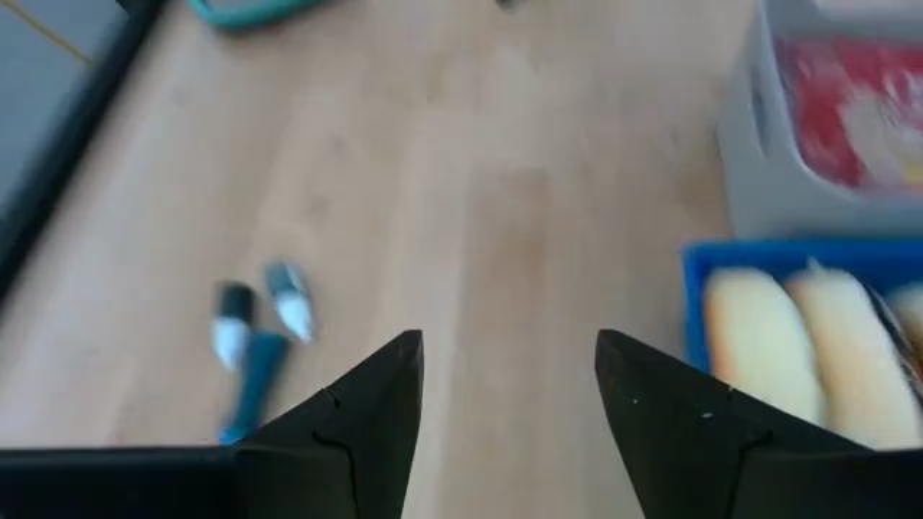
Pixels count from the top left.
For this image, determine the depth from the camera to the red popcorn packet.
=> 0.237 m
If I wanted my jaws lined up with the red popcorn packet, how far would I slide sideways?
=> Right: 0.188 m
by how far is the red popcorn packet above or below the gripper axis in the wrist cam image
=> Up: 0.064 m
